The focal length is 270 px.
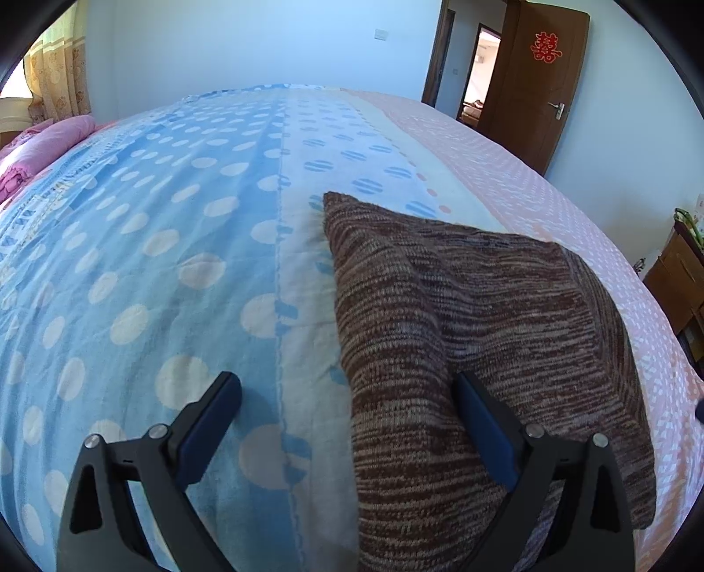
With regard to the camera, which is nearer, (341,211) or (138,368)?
(138,368)

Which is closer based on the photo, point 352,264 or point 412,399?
point 412,399

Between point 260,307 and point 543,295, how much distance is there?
6.94 inches

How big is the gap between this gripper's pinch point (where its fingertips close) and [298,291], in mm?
50

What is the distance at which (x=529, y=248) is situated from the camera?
164 millimetres

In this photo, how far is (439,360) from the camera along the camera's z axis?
3.83 inches

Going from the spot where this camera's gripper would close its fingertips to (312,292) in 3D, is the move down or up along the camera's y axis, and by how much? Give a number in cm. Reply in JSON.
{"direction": "up", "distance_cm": 3.9}

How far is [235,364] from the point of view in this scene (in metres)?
0.11

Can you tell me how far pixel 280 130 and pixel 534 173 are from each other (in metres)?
0.54

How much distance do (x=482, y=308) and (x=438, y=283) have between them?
31 millimetres

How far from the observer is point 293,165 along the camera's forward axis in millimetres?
253

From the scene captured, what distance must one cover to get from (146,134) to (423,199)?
0.57 m

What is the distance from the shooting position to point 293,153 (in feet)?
0.91

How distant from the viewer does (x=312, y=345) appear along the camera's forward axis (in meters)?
0.13

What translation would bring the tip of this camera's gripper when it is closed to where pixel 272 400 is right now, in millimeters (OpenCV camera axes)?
(-30, 8, -24)

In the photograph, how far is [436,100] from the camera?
9.526 ft

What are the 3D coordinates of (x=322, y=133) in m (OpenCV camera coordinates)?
(-0.032, -0.243, 0.339)

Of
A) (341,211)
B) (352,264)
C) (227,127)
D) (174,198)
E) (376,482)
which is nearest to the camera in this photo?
(376,482)

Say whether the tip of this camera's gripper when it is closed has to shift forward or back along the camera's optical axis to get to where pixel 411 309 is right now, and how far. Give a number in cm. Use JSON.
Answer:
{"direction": "back", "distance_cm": 2.9}

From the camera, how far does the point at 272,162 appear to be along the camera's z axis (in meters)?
0.25

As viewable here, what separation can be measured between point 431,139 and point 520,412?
0.48m

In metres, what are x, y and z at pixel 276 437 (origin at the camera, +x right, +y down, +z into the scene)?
(-0.027, 0.055, 0.096)

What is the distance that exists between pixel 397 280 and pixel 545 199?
0.42 meters

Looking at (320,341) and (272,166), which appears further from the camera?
(272,166)

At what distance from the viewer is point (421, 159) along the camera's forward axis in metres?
0.32

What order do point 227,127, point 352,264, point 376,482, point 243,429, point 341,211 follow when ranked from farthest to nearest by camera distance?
point 227,127
point 341,211
point 352,264
point 243,429
point 376,482

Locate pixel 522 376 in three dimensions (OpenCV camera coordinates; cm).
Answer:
(9.0, 3.9, 11.1)
